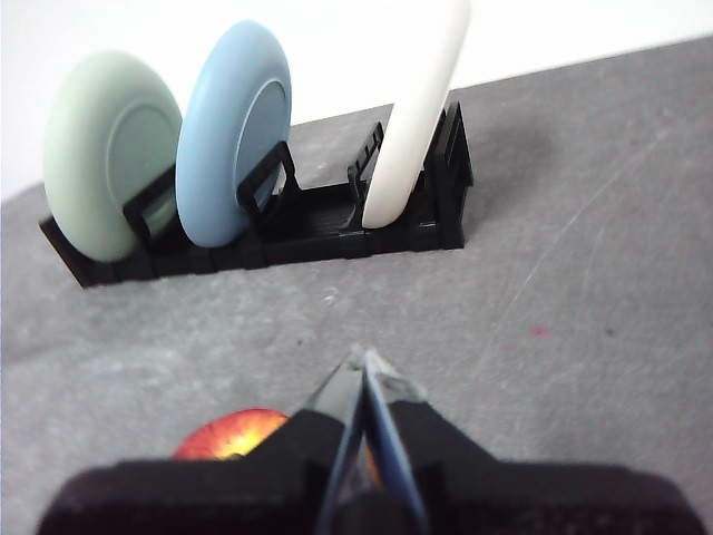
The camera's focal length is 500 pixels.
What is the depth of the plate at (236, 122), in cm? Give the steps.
Real size ≈ 18.6 cm
Edges: (197, 244), (268, 31)
Apparent size = sqrt((268 - 197)^2 + (244 - 31)^2) = 225 px
Distance = focal length * real size / apparent size = 500 * 18.6 / 225 = 41.3 cm
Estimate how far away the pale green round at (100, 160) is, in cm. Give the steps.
Real size ≈ 17.0 cm
Edges: (66, 237), (144, 64)
Apparent size = sqrt((144 - 66)^2 + (237 - 64)^2) = 190 px
Distance = focal length * real size / apparent size = 500 * 17.0 / 190 = 44.7 cm
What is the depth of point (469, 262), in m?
0.375
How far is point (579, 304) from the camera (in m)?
0.306
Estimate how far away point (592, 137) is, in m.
0.485
